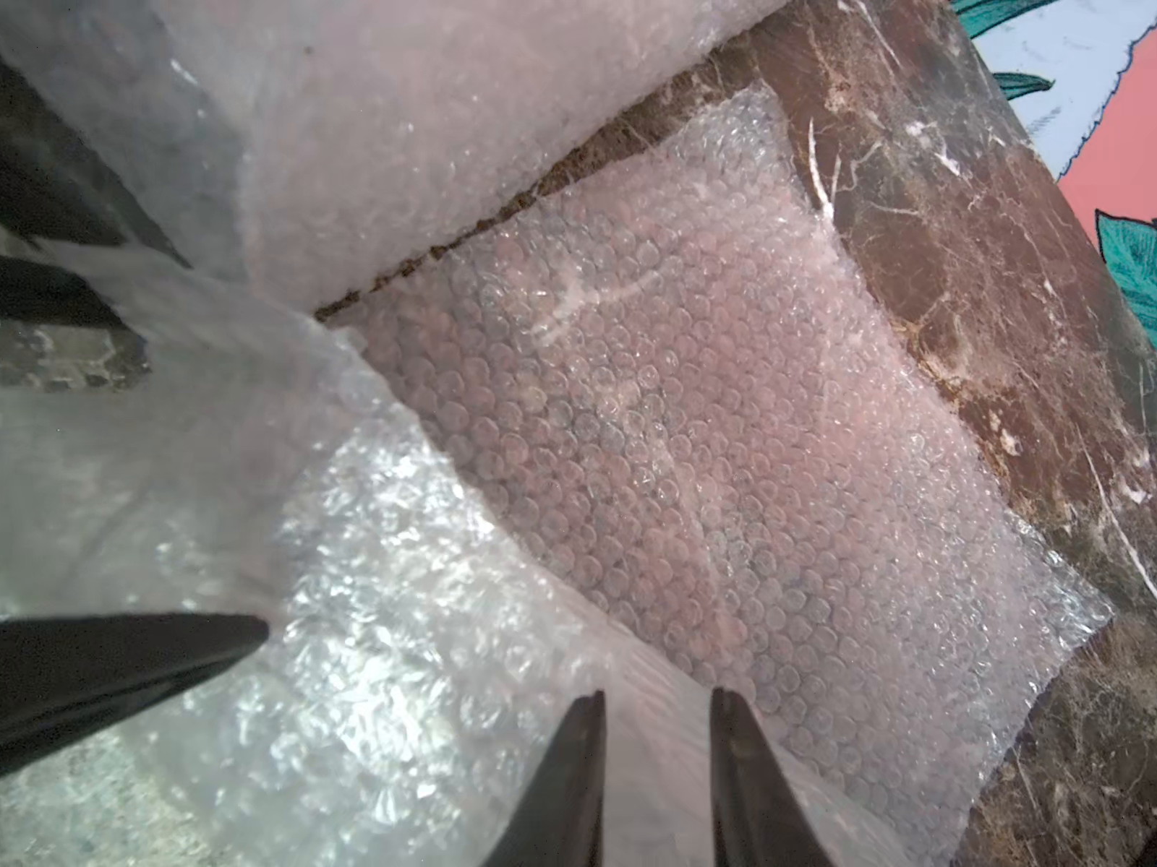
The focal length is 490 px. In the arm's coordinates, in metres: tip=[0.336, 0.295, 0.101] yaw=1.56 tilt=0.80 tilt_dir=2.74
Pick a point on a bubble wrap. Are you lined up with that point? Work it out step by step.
Bubble wrap: pixel (650, 363)
Going straight down, the gripper lands at: (570, 662)
Offset right in the picture ≈ 0.027 m
Offset up in the picture ≈ 0.105 m
Picture right, in the arm's axes = (cos(yaw), sin(yaw)) = (cos(1.56), sin(1.56)) = (0.011, 1.000)
Picture up, in the arm's axes = (-sin(yaw), cos(yaw)) = (-1.000, 0.011)
Move = offset right · picture right + offset up · picture up = 0.027 · (0.011, 1.000) + 0.105 · (-1.000, 0.011) = (-0.105, 0.028) m
New position = tip + move = (0.336, 0.295) + (-0.105, 0.028) = (0.231, 0.323) m
Length of the move = √((-0.105)² + 0.028²) = 0.109 m
Lined up (within 0.02 m)? 0.109 ≥ 0.02, so no
